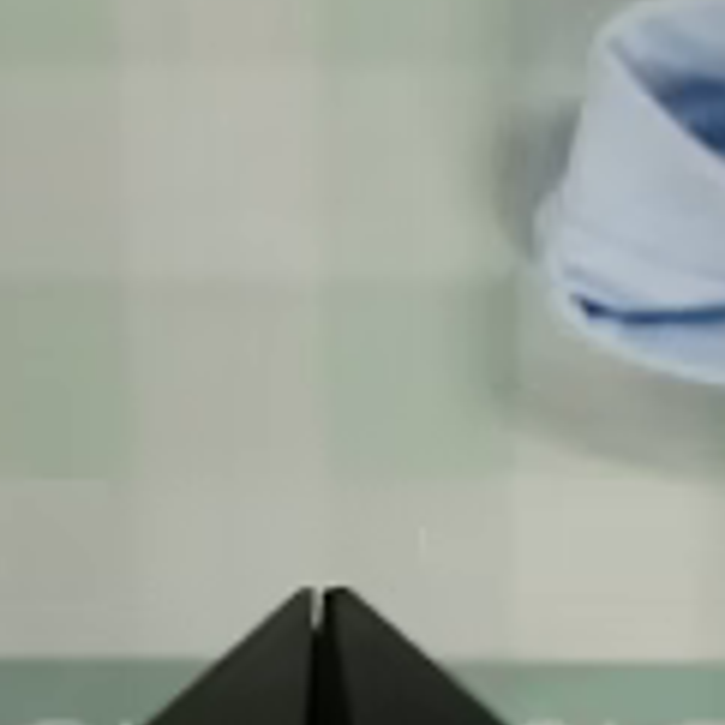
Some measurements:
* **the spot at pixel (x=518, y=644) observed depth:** 30.2 centimetres.
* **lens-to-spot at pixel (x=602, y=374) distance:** 28.6 centimetres.
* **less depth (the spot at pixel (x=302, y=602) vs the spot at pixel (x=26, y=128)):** The spot at pixel (x=302, y=602).
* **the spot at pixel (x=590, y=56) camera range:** 26.8 centimetres.
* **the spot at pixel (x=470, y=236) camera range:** 27.6 centimetres.
